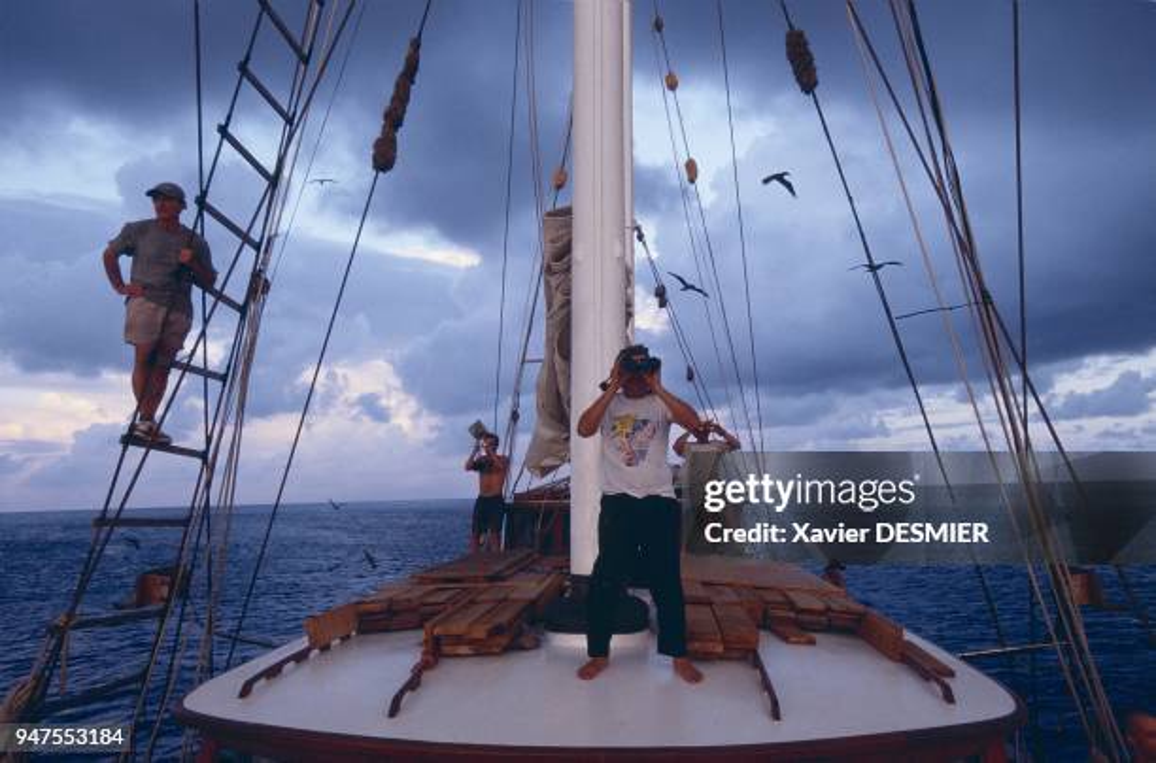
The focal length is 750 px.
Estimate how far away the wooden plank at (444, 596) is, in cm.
528.9
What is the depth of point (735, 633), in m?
4.207
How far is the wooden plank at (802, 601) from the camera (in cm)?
487.9
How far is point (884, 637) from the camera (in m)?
4.309
